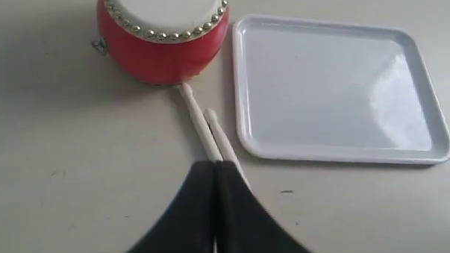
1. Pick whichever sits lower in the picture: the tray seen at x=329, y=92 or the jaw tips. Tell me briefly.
In the picture, the jaw tips appear lower than the tray seen at x=329, y=92.
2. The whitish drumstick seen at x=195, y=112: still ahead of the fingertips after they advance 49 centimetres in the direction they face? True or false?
False.
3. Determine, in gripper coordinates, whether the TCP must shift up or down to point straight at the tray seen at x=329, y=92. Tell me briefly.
It's down.
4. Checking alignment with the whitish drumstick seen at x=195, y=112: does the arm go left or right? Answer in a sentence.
For alignment with the whitish drumstick seen at x=195, y=112, the direction of travel is left.
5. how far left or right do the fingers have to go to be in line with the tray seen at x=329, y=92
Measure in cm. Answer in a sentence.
Measured left/right from the fingertips, the tray seen at x=329, y=92 sits 14.6 centimetres right.
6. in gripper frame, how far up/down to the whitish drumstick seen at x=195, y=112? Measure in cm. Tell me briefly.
It's 9.6 centimetres down in the gripper's frame.
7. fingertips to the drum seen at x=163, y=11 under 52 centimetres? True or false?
True.
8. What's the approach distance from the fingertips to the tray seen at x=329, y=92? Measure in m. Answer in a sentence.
To be level with the tray seen at x=329, y=92, the gripper must still advance 0.324 metres.
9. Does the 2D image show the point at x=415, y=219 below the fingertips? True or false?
True.
